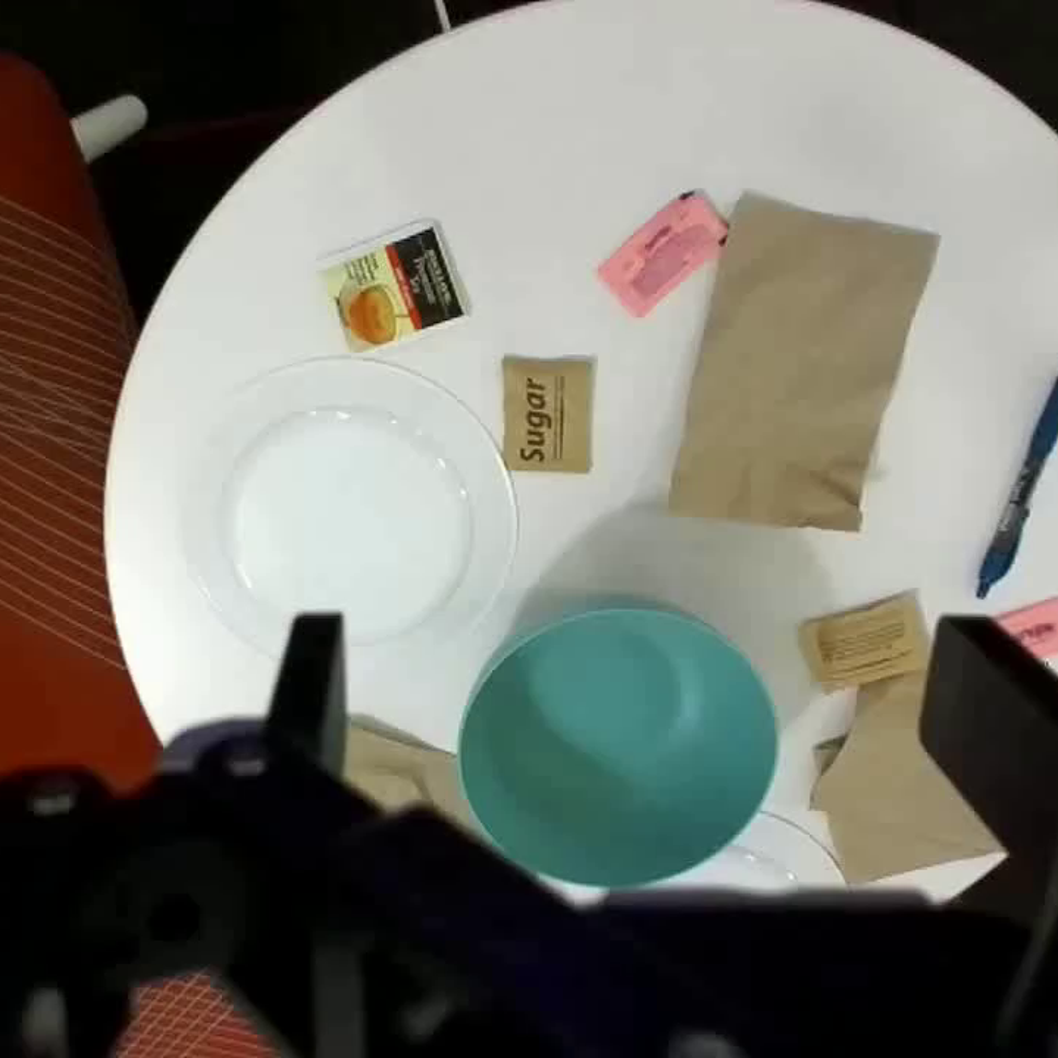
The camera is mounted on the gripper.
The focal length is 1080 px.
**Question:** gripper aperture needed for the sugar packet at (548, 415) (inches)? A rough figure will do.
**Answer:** It's about 2 in across.

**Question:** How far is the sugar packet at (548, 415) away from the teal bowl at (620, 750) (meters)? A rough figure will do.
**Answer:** They're about 0.21 m apart.

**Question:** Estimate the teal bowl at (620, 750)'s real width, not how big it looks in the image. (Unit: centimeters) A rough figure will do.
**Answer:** Roughly 17 cm.

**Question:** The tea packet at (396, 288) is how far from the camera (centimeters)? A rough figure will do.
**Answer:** Roughly 55 cm.

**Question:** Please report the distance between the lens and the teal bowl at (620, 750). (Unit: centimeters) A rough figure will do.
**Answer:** 63 cm, roughly.

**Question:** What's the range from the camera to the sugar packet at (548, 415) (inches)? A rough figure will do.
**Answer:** About 23 in.

